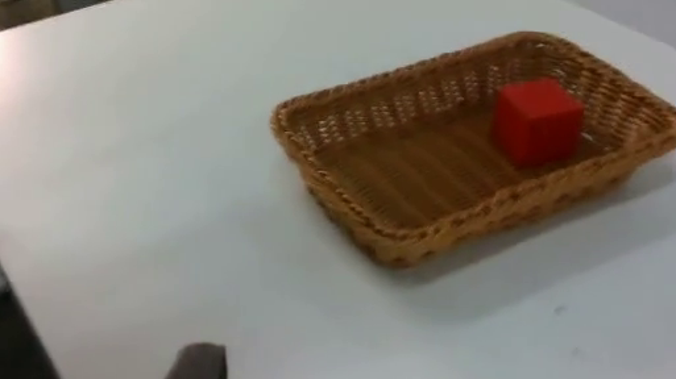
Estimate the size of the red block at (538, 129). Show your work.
Physical size ≈ 7.1 cm
Opposite edges: (538, 80), (538, 165)
Size in the image = 165 − 80 = 85 px
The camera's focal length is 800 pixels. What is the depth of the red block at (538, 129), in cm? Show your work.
Distance = focal length × physical size / size in the image = 800 × 7.1 / 85 = 66.8 cm
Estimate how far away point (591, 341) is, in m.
0.54
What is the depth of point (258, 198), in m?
0.68
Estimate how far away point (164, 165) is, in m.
0.72
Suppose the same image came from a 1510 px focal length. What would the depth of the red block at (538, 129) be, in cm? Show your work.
Distance = focal length × physical size / size in the image = 1510 × 7.1 / 85 = 126.1 cm
